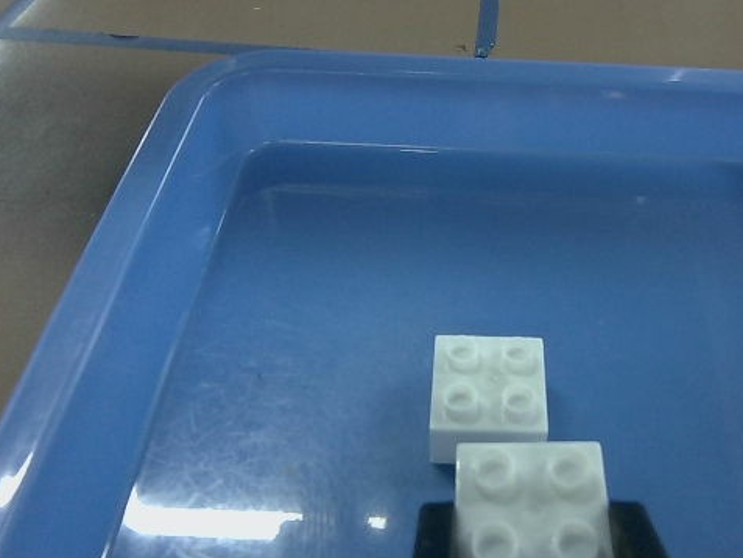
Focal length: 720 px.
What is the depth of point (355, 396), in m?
0.223
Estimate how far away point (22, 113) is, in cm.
31.2
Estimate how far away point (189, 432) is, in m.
0.212
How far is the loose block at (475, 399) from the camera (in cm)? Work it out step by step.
Real size: about 3.1 cm
Endpoints: (432, 399), (545, 399)
Apparent size = 545 - 432 = 113 px
Distance from the camera = focal length * real size / apparent size = 720 * 3.1 / 113 = 19.8 cm
